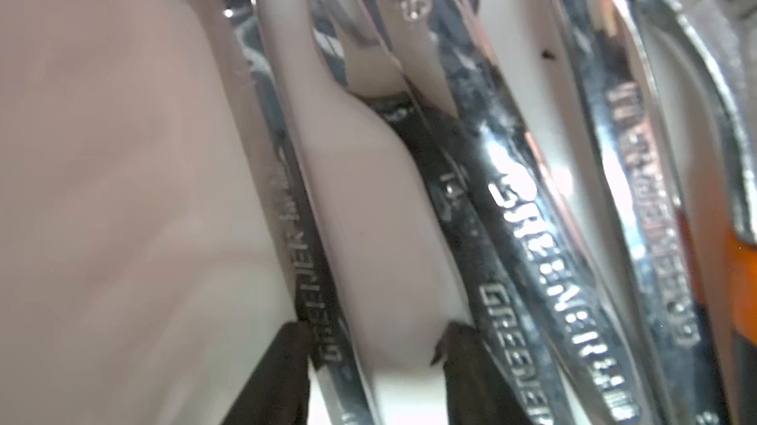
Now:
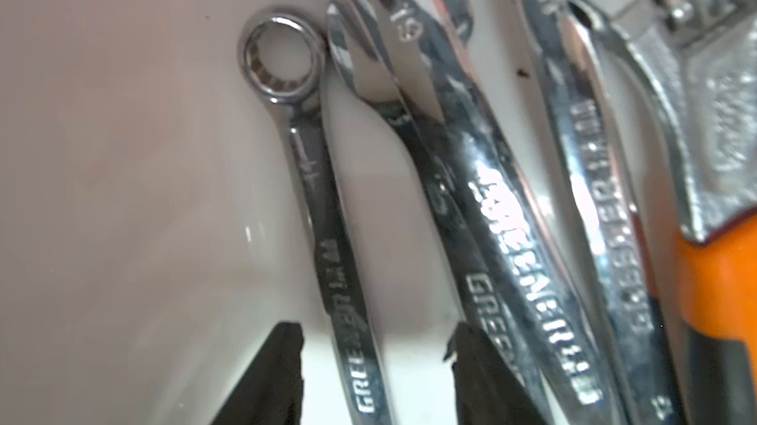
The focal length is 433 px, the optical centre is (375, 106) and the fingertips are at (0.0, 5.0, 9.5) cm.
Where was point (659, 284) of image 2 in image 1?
[708, 291]
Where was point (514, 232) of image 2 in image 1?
[540, 237]
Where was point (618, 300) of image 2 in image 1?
[661, 310]
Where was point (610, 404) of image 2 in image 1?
[647, 420]
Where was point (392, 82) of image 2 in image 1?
[395, 70]
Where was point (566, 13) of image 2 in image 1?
out of view
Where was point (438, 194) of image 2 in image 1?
[443, 198]
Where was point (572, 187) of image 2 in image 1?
[609, 185]
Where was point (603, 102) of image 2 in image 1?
[645, 85]
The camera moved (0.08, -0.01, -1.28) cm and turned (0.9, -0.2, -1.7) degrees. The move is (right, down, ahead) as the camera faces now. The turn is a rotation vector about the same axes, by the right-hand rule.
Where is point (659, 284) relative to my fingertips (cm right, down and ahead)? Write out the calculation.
Same point in image 1: (708, 291)
Lens distortion: small
Without the rotation = (708, 291) rotated by (-0.9, 0.2, 1.7) degrees = (707, 310)
Shift in x = 707 − 659 = 48 px
Pixels from centre = 707 − 375 = 332 px
Depth = (focal length × move right − pixels from centre × move ahead) / shift = (433 × 0.08 − 332 × (-1.28)) / 48 = (34.64 − (-424.96)) / 48 = 459.6 / 48 = 9.6 cm
Right of the camera ≈ 6.3 cm
Down from the camera ≈ 3.7 cm
Offset = (right, down, depth) − fingertips = (6.3, 3.7, 9.6) − (0.0, 5.0, 9.5) = (6.3, -1.3, 0.1) cm
If I closed now, would that point be between the fingertips? no
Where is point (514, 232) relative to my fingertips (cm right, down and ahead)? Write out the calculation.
Same point in image 1: (540, 237)
Lens distortion: small
Without the rotation = (540, 237) rotated by (-0.9, 0.2, 1.7) degrees = (538, 250)
Shift in x = 538 − 514 = 24 px
Pixels from centre = 538 − 375 = 163 px
Depth = (focal length × move right − pixels from centre × move ahead) / shift = (433 × 0.08 − 163 × (-1.28)) / 24 = (34.64 − (-208.64)) / 24 = 243.28 / 24 = 10.1 cm
Right of the camera ≈ 3.3 cm
Down from the camera ≈ 2.8 cm
Offset = (right, down, depth) − fingertips = (3.3, 2.8, 10.1) − (0.0, 5.0, 9.5) = (3.3, -2.2, 0.6) cm
If I closed now, would that point be between the fingertips? no
